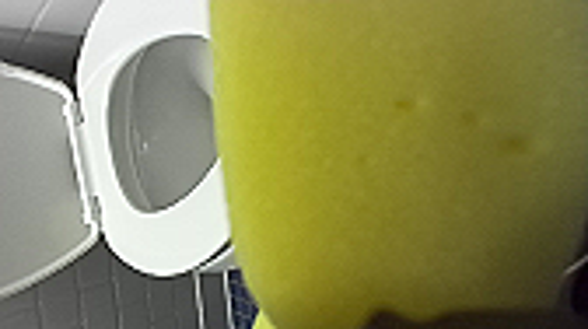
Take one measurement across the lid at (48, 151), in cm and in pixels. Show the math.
Physical span ≈ 32.3 cm
Edge pixels: (48, 274), (49, 78)
Span in the image = √((49 − 48)² + (274 − 78)²) = 196 px
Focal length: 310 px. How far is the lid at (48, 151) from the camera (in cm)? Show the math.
Distance from the camera = focal length × physical span / span in the image = 310 × 32.3 / 196 = 51.1 cm
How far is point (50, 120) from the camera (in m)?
0.515
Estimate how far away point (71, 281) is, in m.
0.741
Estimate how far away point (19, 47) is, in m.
0.612
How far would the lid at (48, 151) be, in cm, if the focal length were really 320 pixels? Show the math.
Distance from the camera = focal length × physical span / span in the image = 320 × 32.3 / 196 = 52.7 cm
